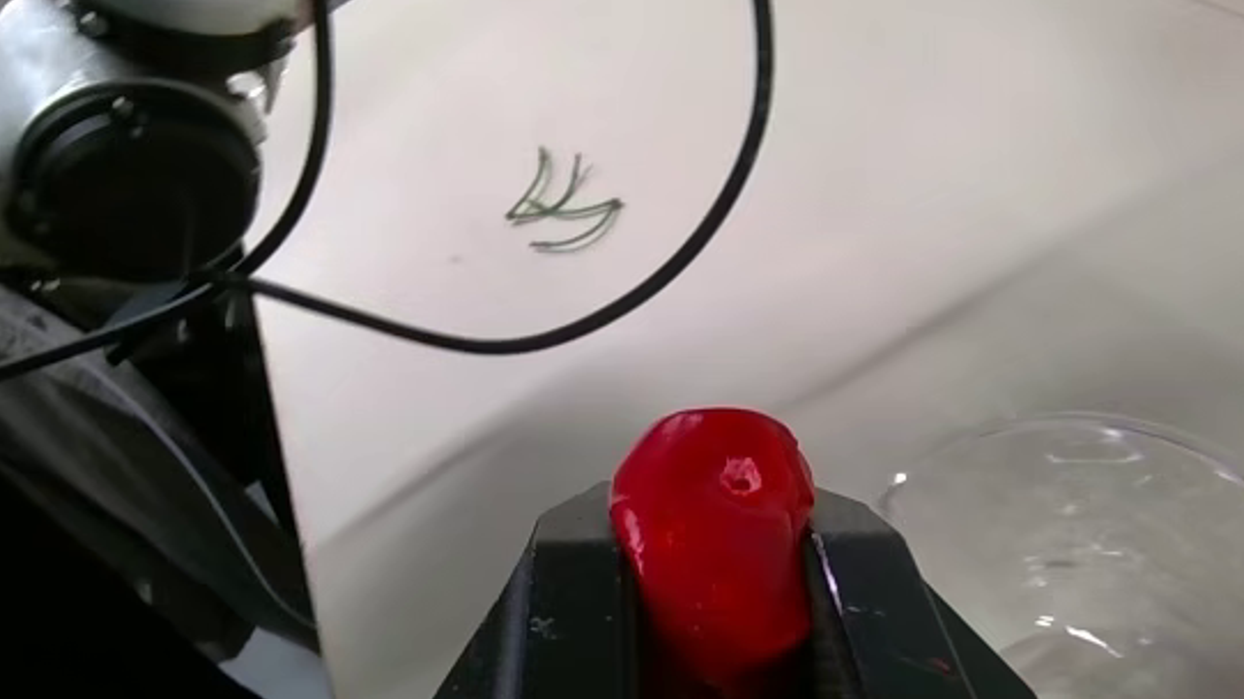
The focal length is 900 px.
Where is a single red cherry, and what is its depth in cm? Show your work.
Location: (713, 532)
Edge pixels: (640, 589), (805, 589)
Span in the image = 805 - 640 = 165 px
True span: about 1.3 cm
Depth = focal length * true span / span in the image = 900 * 1.3 / 165 = 7.1 cm
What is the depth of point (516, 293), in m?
0.380
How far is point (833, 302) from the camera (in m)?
0.308
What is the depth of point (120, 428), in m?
0.812
